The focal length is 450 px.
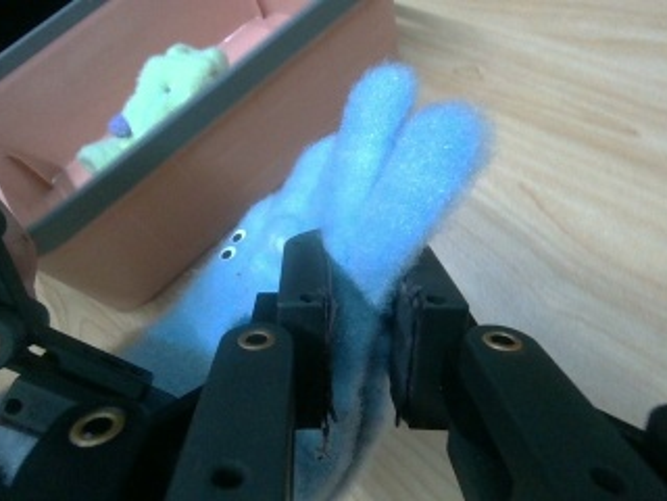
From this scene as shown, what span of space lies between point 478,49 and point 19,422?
31.6 cm

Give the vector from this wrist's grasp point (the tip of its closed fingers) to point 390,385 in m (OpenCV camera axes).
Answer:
(0.009, 0.020, -0.024)

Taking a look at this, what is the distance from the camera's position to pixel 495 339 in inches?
2.81

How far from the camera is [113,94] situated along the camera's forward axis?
1.144 ft

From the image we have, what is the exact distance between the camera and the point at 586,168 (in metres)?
0.233

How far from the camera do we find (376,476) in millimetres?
183

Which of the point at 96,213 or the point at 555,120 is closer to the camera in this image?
the point at 96,213

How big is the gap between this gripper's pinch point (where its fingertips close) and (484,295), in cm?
12.0

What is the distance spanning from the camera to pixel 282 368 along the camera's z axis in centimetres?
6.1

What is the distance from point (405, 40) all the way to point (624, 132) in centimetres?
15.9

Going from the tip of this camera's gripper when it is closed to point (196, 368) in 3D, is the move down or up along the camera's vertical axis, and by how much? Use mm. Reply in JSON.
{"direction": "down", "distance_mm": 20}

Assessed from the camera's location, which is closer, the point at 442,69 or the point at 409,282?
the point at 409,282

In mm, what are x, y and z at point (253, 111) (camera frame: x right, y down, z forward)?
(-41, -70, 228)

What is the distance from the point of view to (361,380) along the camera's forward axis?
0.088m

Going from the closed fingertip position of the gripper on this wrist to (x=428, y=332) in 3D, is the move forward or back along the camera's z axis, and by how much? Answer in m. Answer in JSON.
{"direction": "back", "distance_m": 0.037}

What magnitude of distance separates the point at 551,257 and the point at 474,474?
170 mm

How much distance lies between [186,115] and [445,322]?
0.555ft

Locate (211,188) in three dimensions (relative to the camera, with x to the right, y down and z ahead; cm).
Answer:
(-6.6, -3.3, 23.9)

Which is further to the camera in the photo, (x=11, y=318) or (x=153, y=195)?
(x=153, y=195)

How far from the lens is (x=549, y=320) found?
0.198 m

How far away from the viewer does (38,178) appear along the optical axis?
1.094ft

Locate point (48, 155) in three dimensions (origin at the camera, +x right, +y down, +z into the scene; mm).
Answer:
(-222, -74, 338)

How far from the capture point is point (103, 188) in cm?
19.4

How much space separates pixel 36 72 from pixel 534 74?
0.333 meters

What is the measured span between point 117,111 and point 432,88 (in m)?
0.247

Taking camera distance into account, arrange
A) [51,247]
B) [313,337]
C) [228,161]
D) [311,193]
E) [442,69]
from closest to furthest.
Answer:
[313,337]
[311,193]
[51,247]
[228,161]
[442,69]

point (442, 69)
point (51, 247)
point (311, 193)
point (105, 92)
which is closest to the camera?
point (311, 193)
